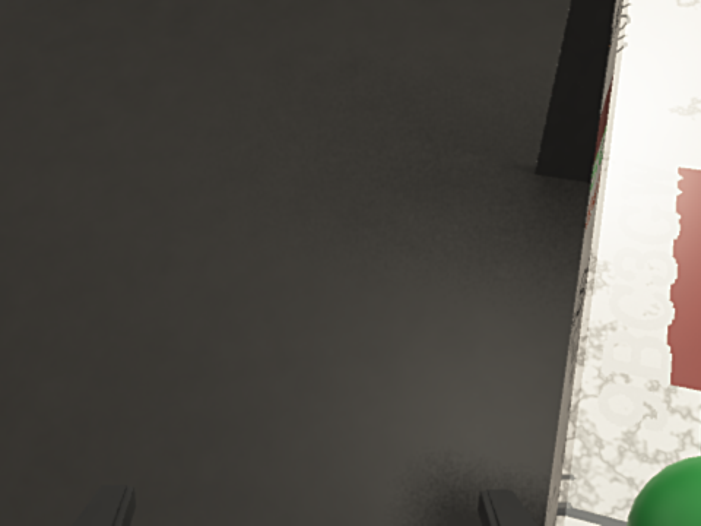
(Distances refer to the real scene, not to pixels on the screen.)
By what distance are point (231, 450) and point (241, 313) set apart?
0.715 ft

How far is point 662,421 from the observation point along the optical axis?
0.21 meters

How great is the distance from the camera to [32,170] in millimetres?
1330

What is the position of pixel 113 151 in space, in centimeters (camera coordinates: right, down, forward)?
(-44.2, -20.8, 133.7)

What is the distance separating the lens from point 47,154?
134.8 centimetres

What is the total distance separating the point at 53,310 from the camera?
45.95 inches

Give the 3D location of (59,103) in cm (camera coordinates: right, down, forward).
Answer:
(-57.8, -31.7, 141.7)

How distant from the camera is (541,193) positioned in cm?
120.7

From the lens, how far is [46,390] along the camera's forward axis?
1093 millimetres

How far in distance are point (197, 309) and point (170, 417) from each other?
0.18 metres

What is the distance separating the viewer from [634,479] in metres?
0.21

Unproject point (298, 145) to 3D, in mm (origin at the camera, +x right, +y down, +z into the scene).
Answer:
(-93, -211, 1305)

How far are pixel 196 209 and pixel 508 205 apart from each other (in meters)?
0.53

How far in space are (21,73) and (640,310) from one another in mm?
1513

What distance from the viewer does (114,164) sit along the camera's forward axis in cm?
132.0

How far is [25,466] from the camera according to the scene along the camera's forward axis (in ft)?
3.39
